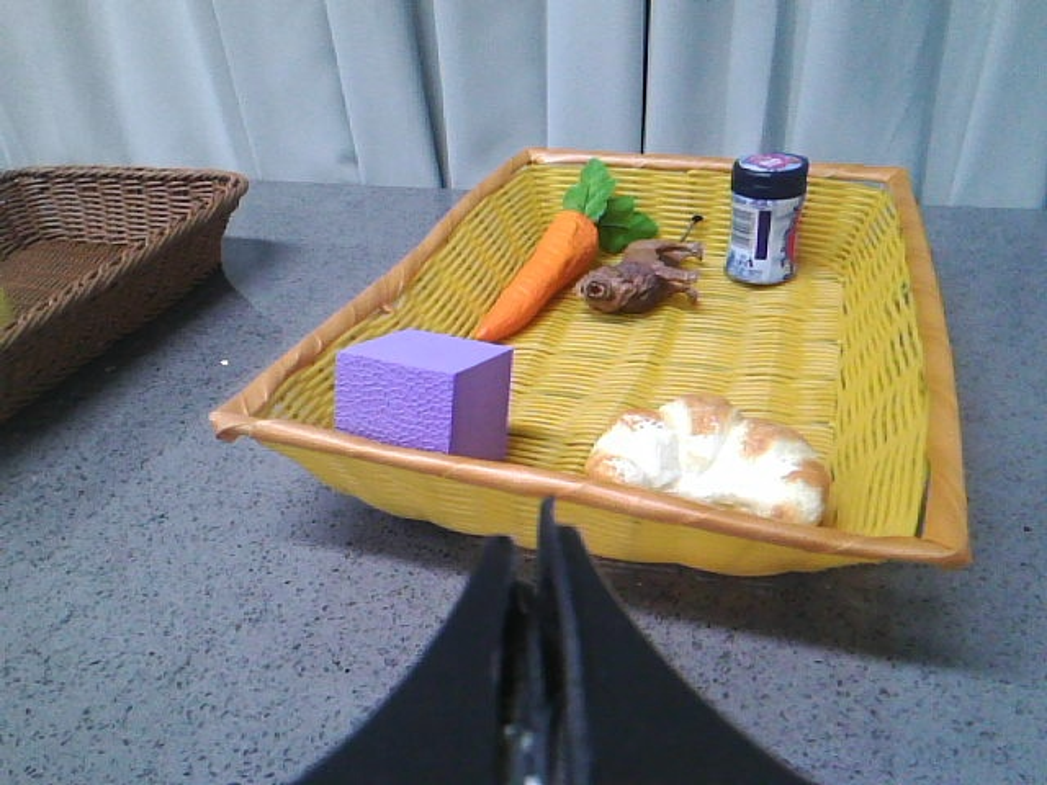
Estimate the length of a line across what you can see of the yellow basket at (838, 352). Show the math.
True size ≈ 29.8 cm
Opposite edges: (299, 343), (952, 378)
Size in the image = √((952 - 299)² + (378 - 343)²) = 654 px
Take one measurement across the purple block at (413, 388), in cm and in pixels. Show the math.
True size ≈ 7.9 cm
Opposite edges: (336, 376), (508, 403)
Size in the image = √((508 - 336)² + (403 - 376)²) = 174 px
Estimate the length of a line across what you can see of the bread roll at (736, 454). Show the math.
True size ≈ 8.9 cm
Opposite edges: (612, 426), (828, 476)
Size in the image = √((828 - 612)² + (476 - 426)²) = 222 px
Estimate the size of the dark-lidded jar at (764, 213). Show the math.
True size ≈ 8.6 cm
Opposite edges: (756, 284), (772, 153)
Size in the image = √((772 - 756)² + (284 - 153)²) = 132 px
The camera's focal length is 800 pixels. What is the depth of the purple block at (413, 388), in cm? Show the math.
Distance from the camera = focal length · true size / size in the image = 800 · 7.9 / 174 = 36.3 cm
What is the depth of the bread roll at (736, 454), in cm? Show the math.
Distance from the camera = focal length · true size / size in the image = 800 · 8.9 / 222 = 32.1 cm
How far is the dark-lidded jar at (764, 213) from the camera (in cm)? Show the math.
Distance from the camera = focal length · true size / size in the image = 800 · 8.6 / 132 = 52.1 cm
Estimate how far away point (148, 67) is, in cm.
78.5
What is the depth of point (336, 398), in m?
0.358
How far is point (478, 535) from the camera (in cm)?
37.7
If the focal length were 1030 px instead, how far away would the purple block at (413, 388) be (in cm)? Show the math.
Distance from the camera = focal length · true size / size in the image = 1030 · 7.9 / 174 = 46.8 cm
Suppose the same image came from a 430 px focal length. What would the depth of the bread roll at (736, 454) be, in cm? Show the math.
Distance from the camera = focal length · true size / size in the image = 430 · 8.9 / 222 = 17.2 cm
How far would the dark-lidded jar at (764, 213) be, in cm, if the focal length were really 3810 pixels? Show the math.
Distance from the camera = focal length · true size / size in the image = 3810 · 8.6 / 132 = 248.2 cm
